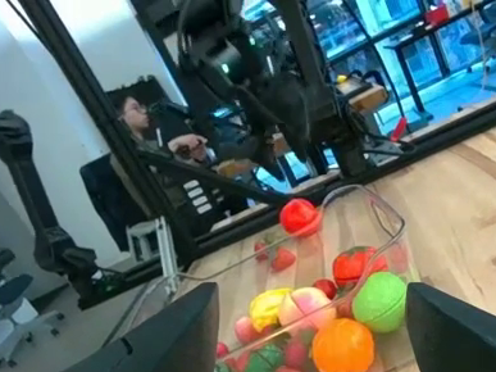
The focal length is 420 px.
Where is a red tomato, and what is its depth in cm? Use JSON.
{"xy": [299, 213], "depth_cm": 66.1}
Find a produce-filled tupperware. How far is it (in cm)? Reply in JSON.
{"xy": [318, 352], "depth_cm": 30.7}
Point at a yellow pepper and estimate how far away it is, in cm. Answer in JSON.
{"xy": [264, 307], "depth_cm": 37.7}
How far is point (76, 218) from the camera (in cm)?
397.6
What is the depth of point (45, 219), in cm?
79.7
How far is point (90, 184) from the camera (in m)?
2.914
